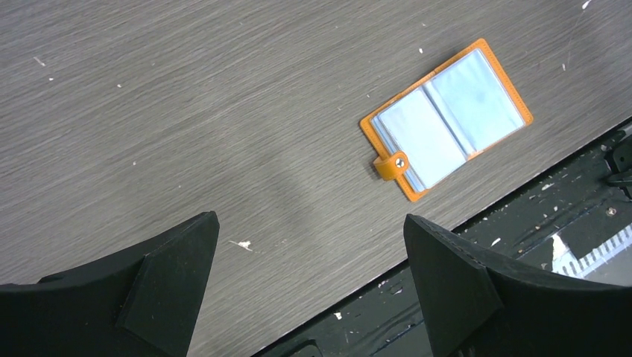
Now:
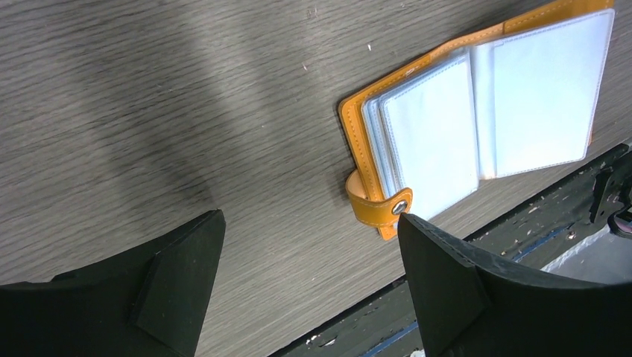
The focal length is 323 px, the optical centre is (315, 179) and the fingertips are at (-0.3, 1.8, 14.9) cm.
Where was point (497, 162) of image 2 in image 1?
[472, 142]
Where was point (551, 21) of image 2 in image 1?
[454, 62]
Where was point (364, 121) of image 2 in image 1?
[374, 128]
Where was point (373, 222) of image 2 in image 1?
[390, 176]
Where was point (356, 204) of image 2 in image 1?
[378, 168]
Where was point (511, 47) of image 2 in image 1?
[441, 78]
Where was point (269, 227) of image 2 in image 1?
[336, 191]
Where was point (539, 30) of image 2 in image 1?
[449, 67]
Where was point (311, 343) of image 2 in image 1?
[382, 287]
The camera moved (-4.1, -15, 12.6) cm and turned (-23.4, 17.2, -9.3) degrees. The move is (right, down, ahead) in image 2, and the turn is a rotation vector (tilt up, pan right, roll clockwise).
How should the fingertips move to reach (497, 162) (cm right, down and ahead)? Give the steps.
Same point in image 1: (472, 142)
Lens distortion: small
Corrected for the turn = (472, 142) rotated by (23.4, -17.2, 9.3) degrees = (390, 25)
Disparity in y = 25 - 162 = -137 px
Pixels from centre = 25 - 179 = -154 px
Depth = (focal length · move down - pixels from centre · move ahead) / disparity = (323 · (-15) - (-154) · 12.6) / (-137) = (-4845 - (-1940.4)) / (-137) = -2904.6 / (-137) = 21.2 cm
Right of the camera = (x - centre x) · depth / focal length = (497 - 315) · 21.2 / 323 = 11.9 cm
Down from the camera = (y - centre y) · depth / focal length = (162 - 179) · 21.2 / 323 = -1.1 cm
Offset = (right, down, depth) - fingertips = (11.9, -1.1, 21.2) - (-0.3, 1.8, 14.9) = (12.2, -2.9, 6.3) cm
Between the fingers? no
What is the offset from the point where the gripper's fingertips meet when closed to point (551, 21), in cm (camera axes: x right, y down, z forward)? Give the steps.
Same point in image 1: (454, 62)
Lens distortion: small
Corrected for the turn = (454, 62) rotated by (23.4, -17.2, 9.3) degrees = (399, -78)
Disparity in x = 399 - 551 = -152 px
Pixels from centre = 399 - 315 = 84 px
Depth = (focal length · move right - pixels from centre · move ahead) / disparity = (323 · (-4.1) - 84 · 12.6) / (-152) = (-1324.3 - 1058.4) / (-152) = -2382.7 / (-152) = 15.7 cm
Right of the camera ≈ 11.6 cm
Down from the camera ≈ -7.8 cm
Offset = (right, down, depth) - fingertips = (11.6, -7.8, 15.7) - (-0.3, 1.8, 14.9) = (11.9, -9.6, 0.8) cm
Between the fingers? no
